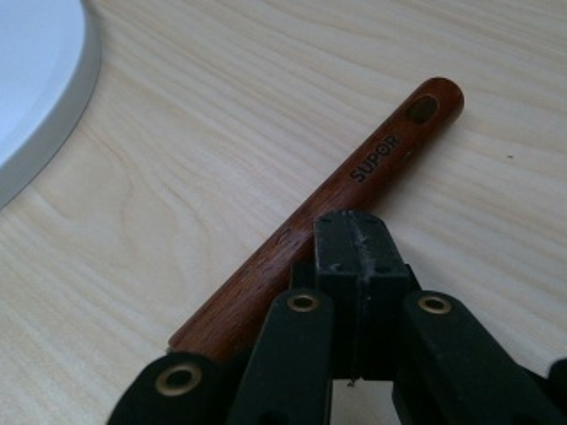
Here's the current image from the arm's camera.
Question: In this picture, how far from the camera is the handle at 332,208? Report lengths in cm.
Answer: roughly 9.9 cm

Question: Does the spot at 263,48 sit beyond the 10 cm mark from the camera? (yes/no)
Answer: yes

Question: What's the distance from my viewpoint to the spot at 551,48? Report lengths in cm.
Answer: roughly 15.6 cm

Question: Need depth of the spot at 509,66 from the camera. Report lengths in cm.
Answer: roughly 15.4 cm

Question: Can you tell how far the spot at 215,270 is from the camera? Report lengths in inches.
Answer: roughly 4.9 in

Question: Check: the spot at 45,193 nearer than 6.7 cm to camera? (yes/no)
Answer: no

